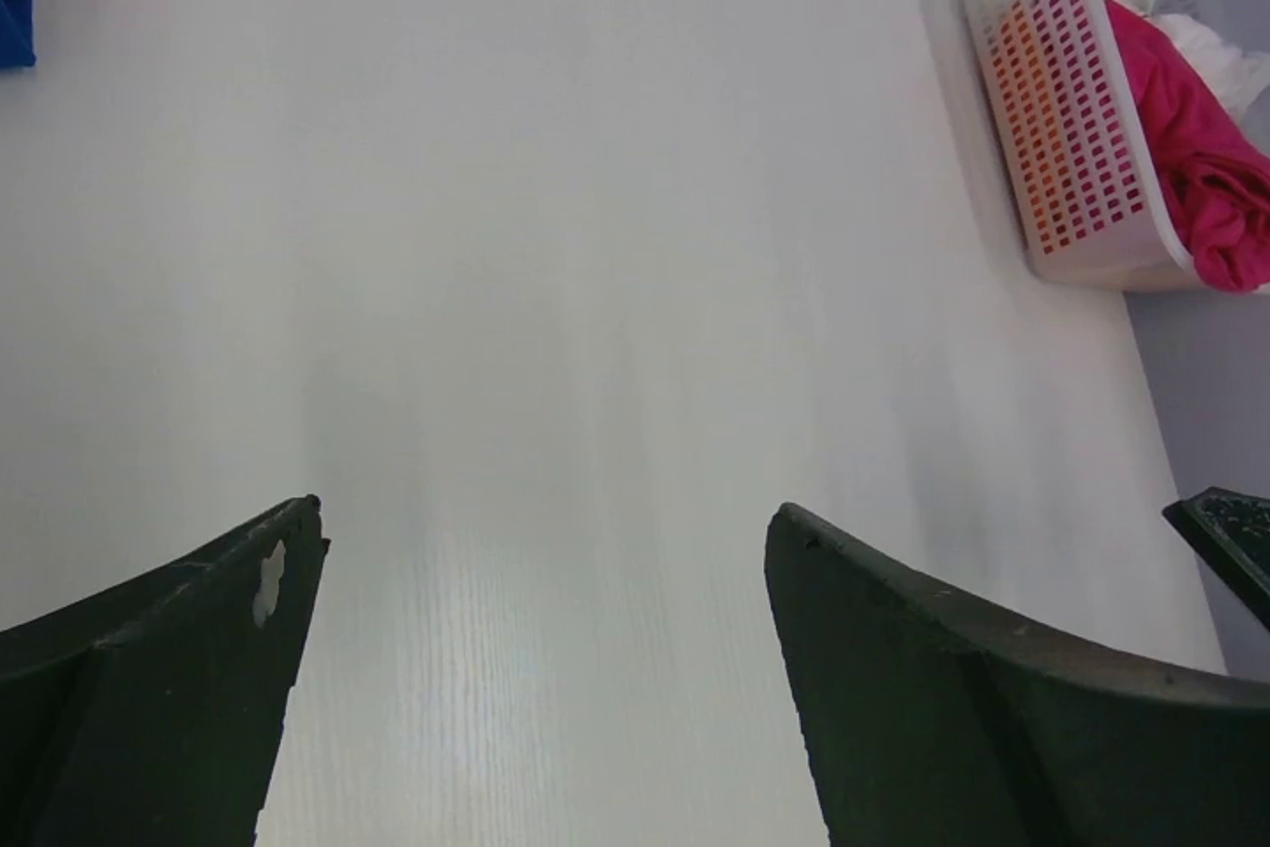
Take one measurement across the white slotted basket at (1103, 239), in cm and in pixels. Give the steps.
Physical size: about 10.1 cm
Edge pixels: (1010, 168), (1139, 127)
Size in pixels = sqrt((1139 - 1010)^2 + (168 - 127)^2) = 135 px
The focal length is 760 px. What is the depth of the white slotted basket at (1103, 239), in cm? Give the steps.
Depth = focal length * physical size / size in pixels = 760 * 10.1 / 135 = 56.9 cm
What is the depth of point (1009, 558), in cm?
52.2
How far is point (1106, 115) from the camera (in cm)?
55.1
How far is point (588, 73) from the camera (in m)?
0.439
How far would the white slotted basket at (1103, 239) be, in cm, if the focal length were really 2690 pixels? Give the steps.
Depth = focal length * physical size / size in pixels = 2690 * 10.1 / 135 = 201.3 cm
